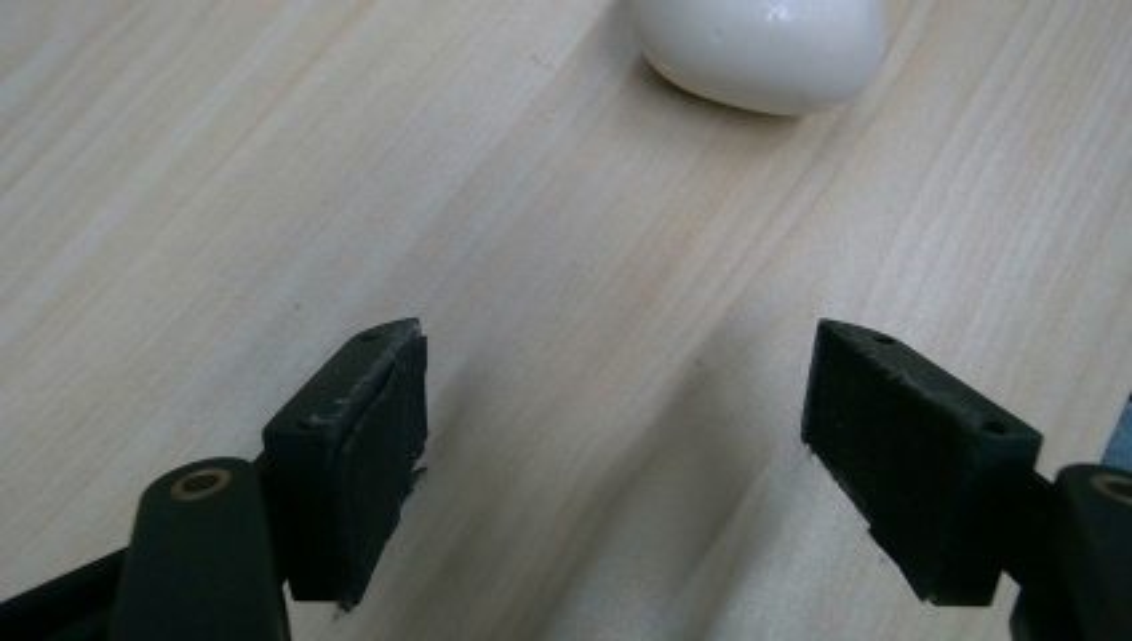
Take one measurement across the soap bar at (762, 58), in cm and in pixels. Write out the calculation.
True size ≈ 4.6 cm
Opposite edges: (647, 58), (882, 58)
Size in pixels = 882 − 647 = 235 px
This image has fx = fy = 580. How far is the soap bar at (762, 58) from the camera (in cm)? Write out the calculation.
Depth = focal length × true size ÷ size in pixels = 580 × 4.6 ÷ 235 = 11.4 cm
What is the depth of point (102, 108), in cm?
12.5
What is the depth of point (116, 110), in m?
0.125
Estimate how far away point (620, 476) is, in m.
0.118
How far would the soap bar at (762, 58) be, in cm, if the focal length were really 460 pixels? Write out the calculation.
Depth = focal length × true size ÷ size in pixels = 460 × 4.6 ÷ 235 = 9.0 cm
